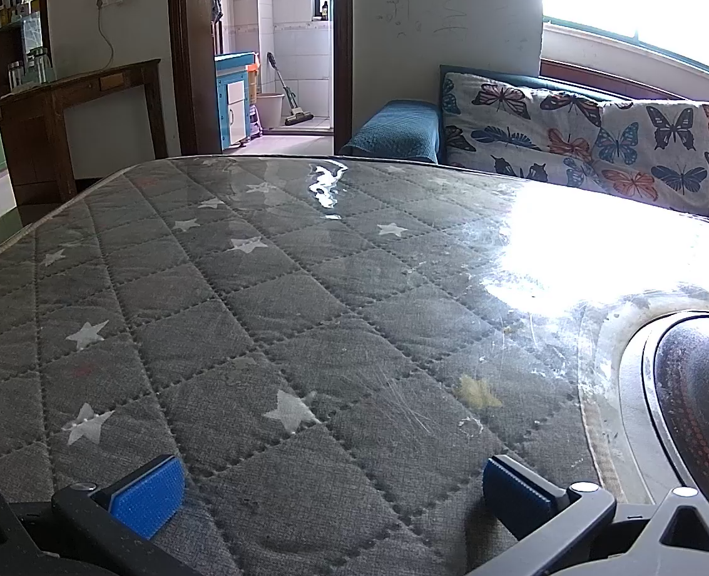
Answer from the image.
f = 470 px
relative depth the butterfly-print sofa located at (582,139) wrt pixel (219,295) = 123.8 centimeters
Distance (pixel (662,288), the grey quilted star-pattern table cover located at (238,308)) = 27.8 centimeters
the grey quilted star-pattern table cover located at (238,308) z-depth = 22.9 centimeters
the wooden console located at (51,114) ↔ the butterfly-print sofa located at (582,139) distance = 189.9 centimeters
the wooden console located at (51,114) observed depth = 132.6 centimeters
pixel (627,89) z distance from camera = 170.7 centimeters
